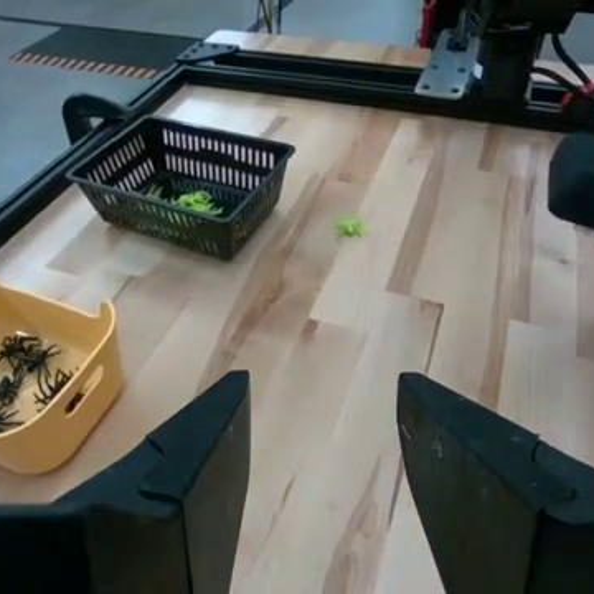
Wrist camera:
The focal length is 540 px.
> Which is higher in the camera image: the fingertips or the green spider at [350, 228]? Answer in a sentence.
In the camera image, the green spider at [350, 228] appears higher than the fingertips.
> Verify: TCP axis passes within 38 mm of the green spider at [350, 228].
No.
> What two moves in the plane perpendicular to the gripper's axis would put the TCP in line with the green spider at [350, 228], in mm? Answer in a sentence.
Shift 49 mm to the right and 39 mm down.
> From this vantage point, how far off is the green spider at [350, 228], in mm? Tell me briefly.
Somewhere near 443 mm.
